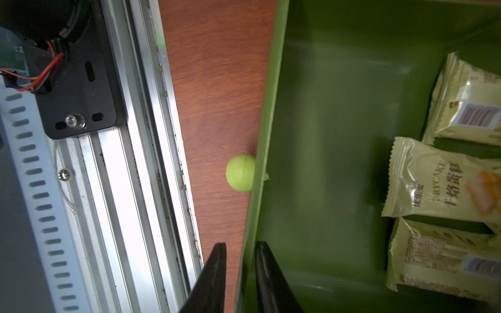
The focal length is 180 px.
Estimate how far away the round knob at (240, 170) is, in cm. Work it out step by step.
True size ≈ 2.4 cm
Opposite edges: (237, 190), (243, 153)
Size in the image = sqrt((243 - 237)^2 + (190 - 153)^2) = 37 px
Depth = focal length * true size / size in the image = 180 * 2.4 / 37 = 11.7 cm
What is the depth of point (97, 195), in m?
0.163
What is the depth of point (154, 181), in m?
0.160
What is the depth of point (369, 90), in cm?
13.3
